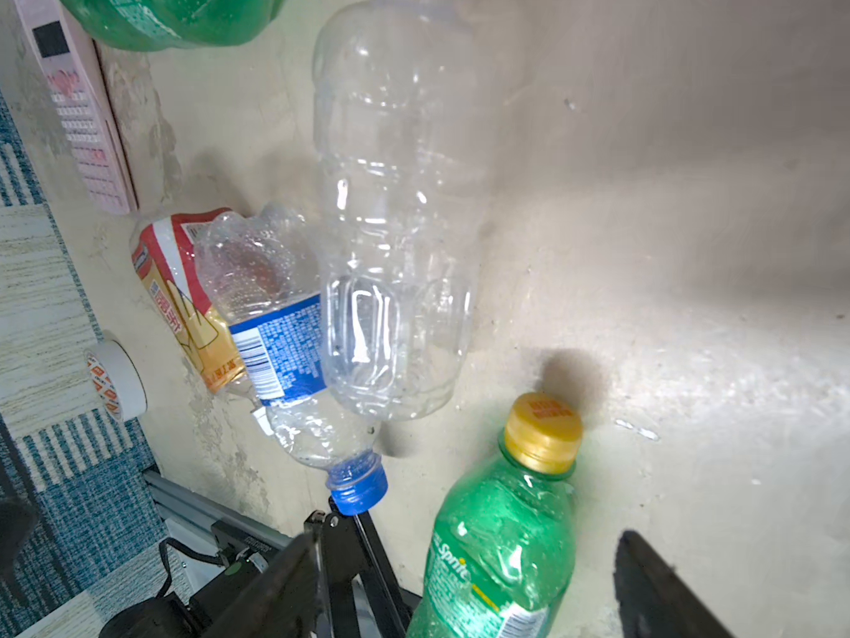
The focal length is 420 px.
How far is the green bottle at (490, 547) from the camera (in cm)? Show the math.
True size ≈ 5.9 cm
Opposite edges: (433, 534), (574, 568)
Size in pixels = √((574 - 433)² + (568 - 534)²) = 145 px
Depth = focal length × true size / size in pixels = 420 × 5.9 / 145 = 17.1 cm
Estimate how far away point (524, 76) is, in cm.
15.0
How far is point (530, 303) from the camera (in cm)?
17.6
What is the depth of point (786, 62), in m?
0.111
